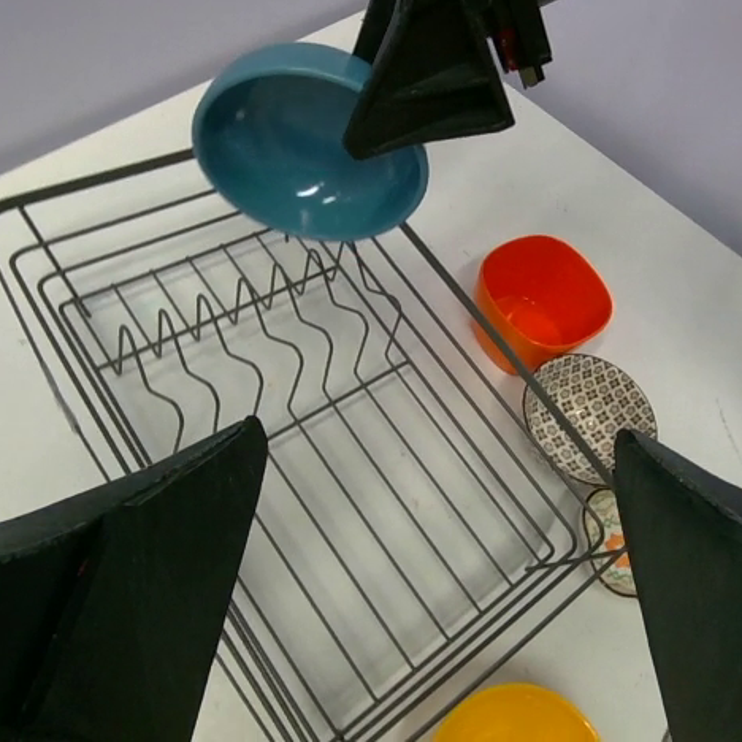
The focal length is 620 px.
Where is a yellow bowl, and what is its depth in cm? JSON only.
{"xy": [508, 711], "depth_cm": 39.3}
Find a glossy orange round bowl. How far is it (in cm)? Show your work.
Position in the image: (539, 294)
Opposite edges: (502, 245), (579, 343)
Span in pixels = √((579 - 502)² + (343 - 245)²) = 125 px
Actual span ≈ 11.4 cm
Distance = focal length × actual span / span in pixels = 620 × 11.4 / 125 = 56.5 cm
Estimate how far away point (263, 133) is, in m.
0.31
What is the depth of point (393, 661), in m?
0.42
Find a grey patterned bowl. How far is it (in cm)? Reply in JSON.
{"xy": [593, 392], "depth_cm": 52.7}
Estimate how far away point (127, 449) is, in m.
0.44
